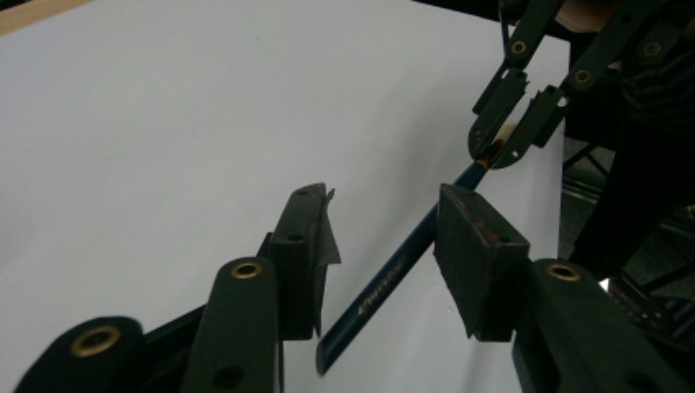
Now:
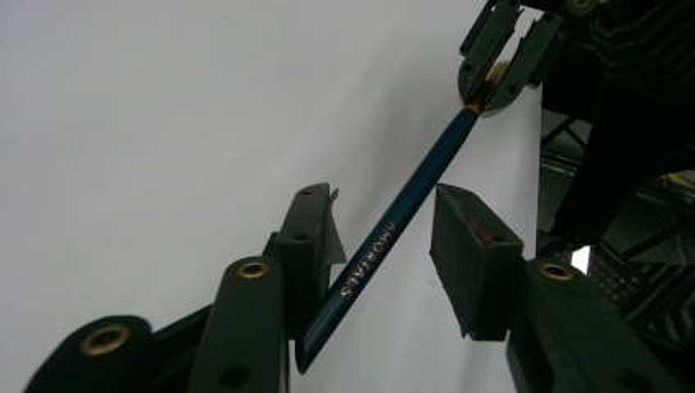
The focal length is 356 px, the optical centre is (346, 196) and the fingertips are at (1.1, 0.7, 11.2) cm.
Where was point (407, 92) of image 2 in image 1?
[431, 119]
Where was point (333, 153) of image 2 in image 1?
[355, 174]
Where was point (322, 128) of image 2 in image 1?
[345, 149]
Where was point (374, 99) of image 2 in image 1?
[398, 124]
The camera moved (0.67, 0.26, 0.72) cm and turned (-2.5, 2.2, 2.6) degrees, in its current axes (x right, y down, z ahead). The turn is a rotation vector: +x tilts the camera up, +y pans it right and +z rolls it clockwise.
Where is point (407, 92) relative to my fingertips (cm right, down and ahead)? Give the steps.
Same point in image 1: (431, 119)
Lens distortion: small
Corrected for the turn = (431, 119) rotated by (2.5, -2.2, -2.6) degrees = (414, 100)
Shift in y = 100 − 92 = 8 px, too small to triangulate
Estimated depth ≈ 29.8 cm
Right of the camera = (x − centre x) × depth / focal length = (407 − 346) × 29.8 / 356 = 5.1 cm
Down from the camera = (y − centre y) × depth / focal length = (92 − 196) × 29.8 / 356 = -8.7 cm
Offset = (right, down, depth) − fingertips = (5.1, -8.7, 29.8) − (1.1, 0.7, 11.2) = (4.0, -9.4, 18.6) cm
Between the fingers? no
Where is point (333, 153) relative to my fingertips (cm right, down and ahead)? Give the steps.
Same point in image 1: (355, 174)
Lens distortion: small
Corrected for the turn = (355, 174) rotated by (2.5, -2.2, -2.6) degrees = (340, 158)
Shift in x = 340 − 333 = 7 px, too small to triangulate
Estimated depth ≈ 24.5 cm
Right of the camera = (x − centre x) × depth / focal length = (333 − 346) × 24.5 / 356 = -0.9 cm
Down from the camera = (y − centre y) × depth / focal length = (153 − 196) × 24.5 / 356 = -3.0 cm
Offset = (right, down, depth) − fingertips = (-0.9, -3.0, 24.5) − (1.1, 0.7, 11.2) = (-2.0, -3.7, 13.3) cm
Between the fingers? no
